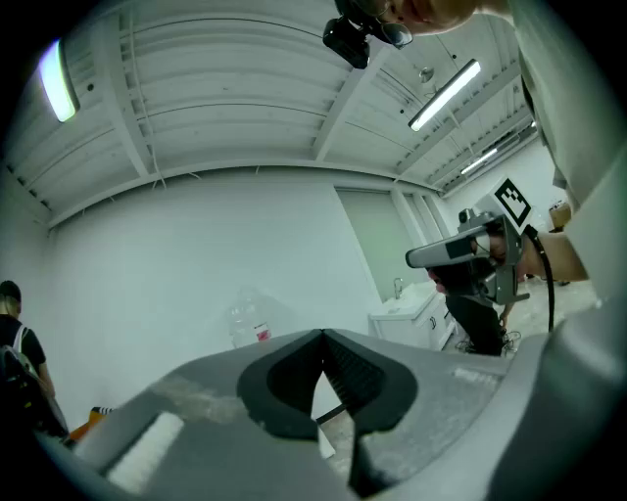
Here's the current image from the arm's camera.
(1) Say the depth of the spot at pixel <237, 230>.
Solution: around 118.3 centimeters
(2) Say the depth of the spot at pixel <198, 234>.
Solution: around 104.3 centimeters
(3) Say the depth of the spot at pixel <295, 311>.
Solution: around 114.2 centimeters
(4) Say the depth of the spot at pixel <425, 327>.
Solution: around 109.9 centimeters
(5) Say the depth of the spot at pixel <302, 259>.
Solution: around 131.4 centimeters
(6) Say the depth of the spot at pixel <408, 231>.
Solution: around 241.7 centimeters
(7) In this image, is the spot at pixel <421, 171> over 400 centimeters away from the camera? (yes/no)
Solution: no
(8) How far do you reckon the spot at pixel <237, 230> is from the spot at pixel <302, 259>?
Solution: around 62.6 centimeters
